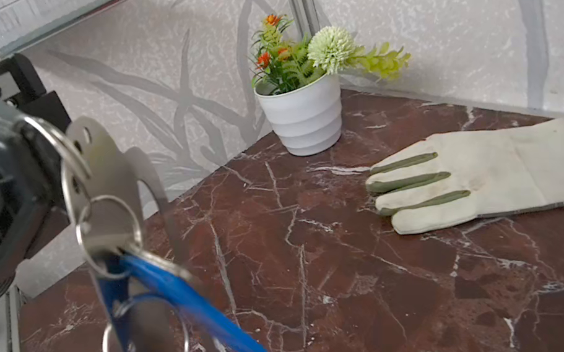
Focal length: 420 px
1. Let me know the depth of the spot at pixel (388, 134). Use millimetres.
683
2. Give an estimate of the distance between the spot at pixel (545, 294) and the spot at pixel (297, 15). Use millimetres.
630
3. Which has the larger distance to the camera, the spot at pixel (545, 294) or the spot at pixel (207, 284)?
spot at pixel (207, 284)
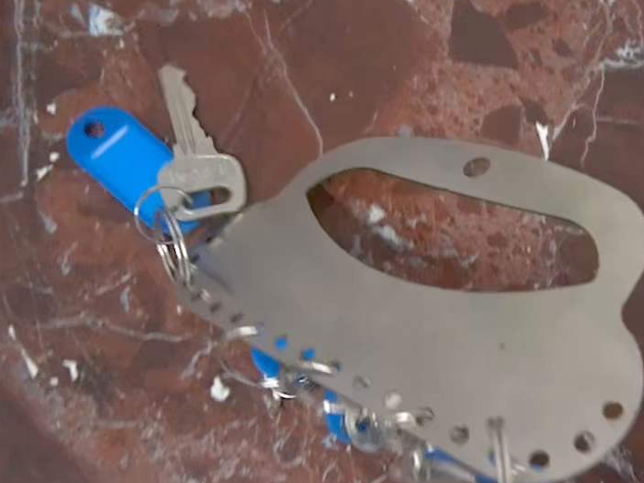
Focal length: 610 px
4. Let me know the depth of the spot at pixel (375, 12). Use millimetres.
241
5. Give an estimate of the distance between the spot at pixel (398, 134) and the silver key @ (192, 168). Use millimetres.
68
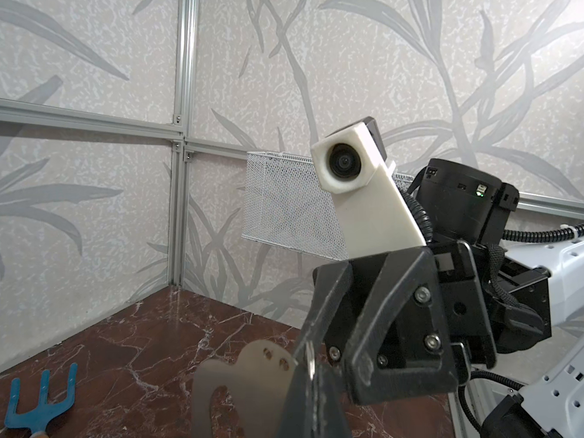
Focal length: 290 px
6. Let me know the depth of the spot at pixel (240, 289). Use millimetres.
823
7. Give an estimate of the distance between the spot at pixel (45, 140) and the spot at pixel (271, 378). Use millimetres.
625
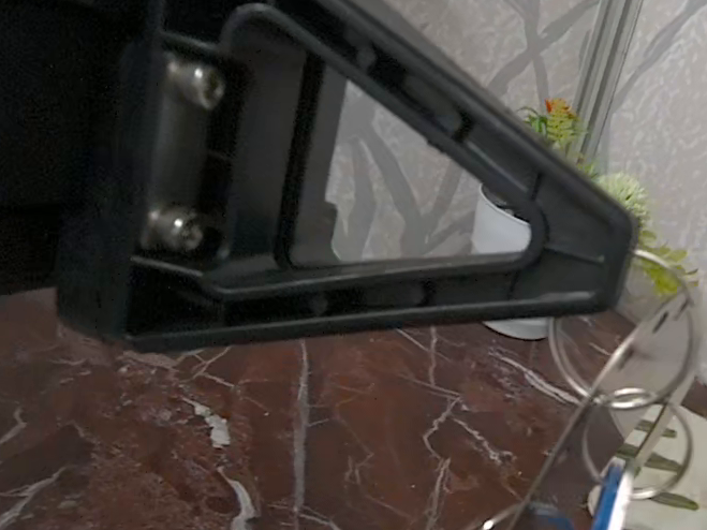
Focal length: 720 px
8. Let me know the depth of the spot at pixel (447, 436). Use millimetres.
540
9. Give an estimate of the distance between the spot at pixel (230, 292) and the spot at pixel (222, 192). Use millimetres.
16
